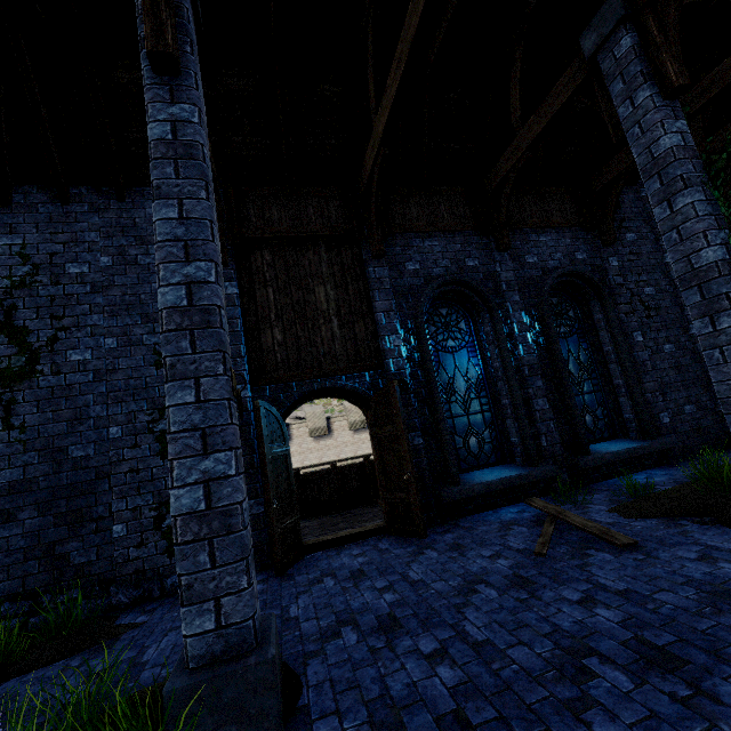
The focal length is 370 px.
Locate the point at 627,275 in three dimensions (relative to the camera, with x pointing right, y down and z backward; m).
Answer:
(6.54, -2.24, -9.12)

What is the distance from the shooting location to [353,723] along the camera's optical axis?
240cm

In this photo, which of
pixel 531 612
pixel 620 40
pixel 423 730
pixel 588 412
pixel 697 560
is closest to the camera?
pixel 423 730

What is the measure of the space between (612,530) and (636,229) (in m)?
8.46

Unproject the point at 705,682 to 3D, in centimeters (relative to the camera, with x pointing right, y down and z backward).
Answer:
(207, 193, -222)

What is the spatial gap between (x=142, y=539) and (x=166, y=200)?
201 inches

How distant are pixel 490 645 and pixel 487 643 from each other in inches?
1.6

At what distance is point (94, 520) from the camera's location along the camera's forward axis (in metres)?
5.56

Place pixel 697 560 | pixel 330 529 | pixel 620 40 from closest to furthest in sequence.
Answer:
pixel 697 560
pixel 620 40
pixel 330 529

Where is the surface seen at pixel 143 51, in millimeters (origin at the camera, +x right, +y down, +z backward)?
(-2067, -2917, -3400)

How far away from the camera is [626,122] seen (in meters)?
5.09

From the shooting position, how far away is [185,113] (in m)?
3.34

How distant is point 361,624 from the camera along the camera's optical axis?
12.0 ft

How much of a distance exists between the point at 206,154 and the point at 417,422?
5.32 metres

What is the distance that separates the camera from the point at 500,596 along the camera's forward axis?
12.1ft

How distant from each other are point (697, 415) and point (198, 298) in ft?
35.9

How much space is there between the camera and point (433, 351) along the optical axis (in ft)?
26.0

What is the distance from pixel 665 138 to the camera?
4.67m

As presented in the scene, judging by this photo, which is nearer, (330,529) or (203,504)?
(203,504)

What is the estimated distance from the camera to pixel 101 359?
607cm

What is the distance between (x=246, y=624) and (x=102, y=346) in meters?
5.46

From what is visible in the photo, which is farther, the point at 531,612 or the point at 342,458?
the point at 342,458

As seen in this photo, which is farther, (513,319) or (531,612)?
(513,319)
